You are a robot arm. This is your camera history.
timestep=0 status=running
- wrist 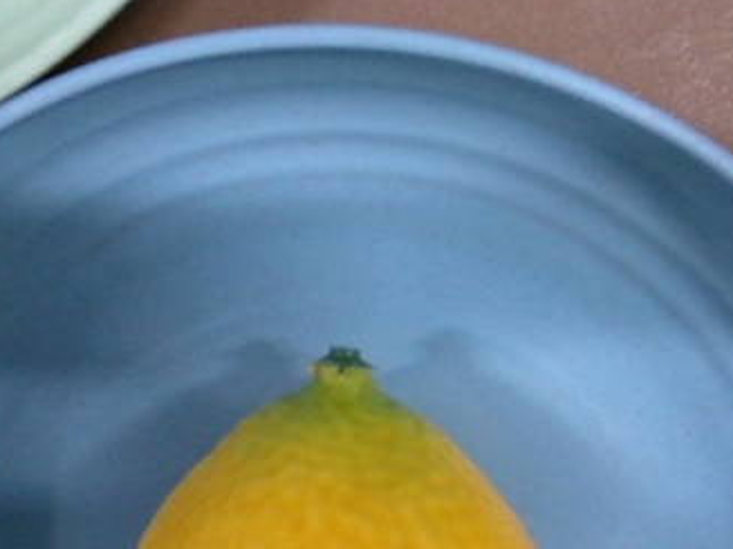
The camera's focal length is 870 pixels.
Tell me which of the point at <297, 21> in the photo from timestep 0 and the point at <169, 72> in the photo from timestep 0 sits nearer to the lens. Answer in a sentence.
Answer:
The point at <169, 72> in the photo from timestep 0 is nearer the lens.
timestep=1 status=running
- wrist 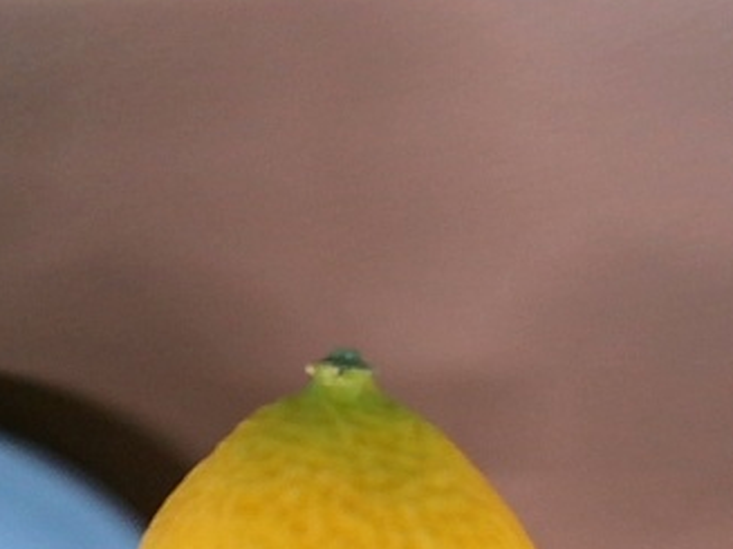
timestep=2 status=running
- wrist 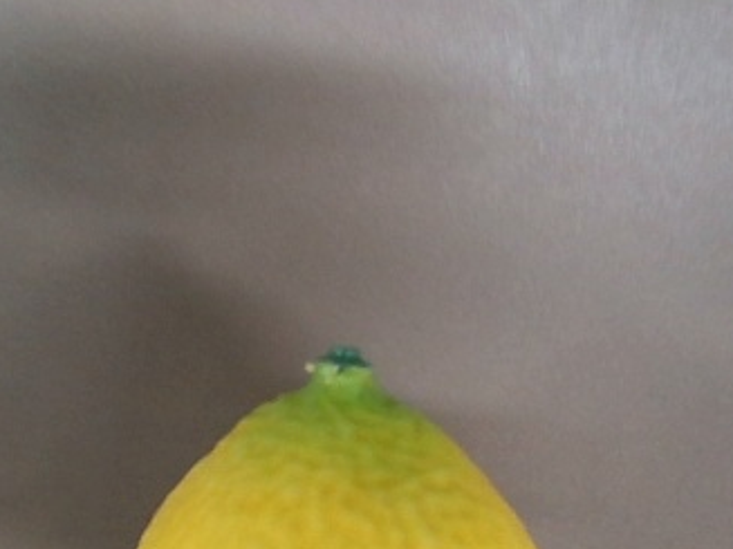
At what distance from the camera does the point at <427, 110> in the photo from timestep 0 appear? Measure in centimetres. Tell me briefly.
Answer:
Somewhere near 12.6 cm.
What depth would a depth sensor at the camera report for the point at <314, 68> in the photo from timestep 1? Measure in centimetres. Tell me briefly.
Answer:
Estimated at 21.8 cm.
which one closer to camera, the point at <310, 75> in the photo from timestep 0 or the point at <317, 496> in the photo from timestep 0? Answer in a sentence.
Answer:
The point at <317, 496> in the photo from timestep 0 is nearer.
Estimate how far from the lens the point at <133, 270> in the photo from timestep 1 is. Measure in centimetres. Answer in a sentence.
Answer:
It's roughly 23.7 cm from the lens.
